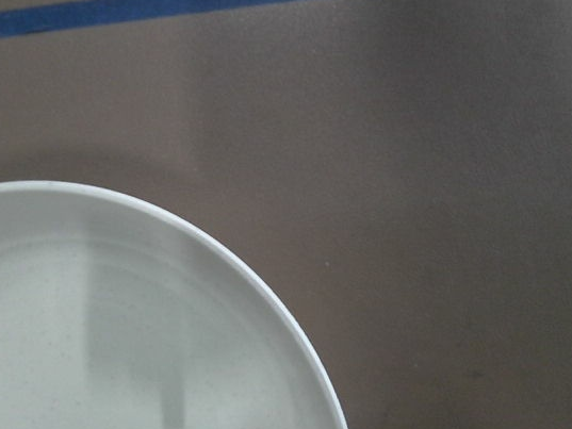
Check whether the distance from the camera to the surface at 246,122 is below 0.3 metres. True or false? true
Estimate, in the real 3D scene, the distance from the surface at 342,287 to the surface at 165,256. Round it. about 0.06 metres
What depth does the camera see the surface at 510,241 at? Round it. about 0.17 metres
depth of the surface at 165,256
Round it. about 0.16 metres
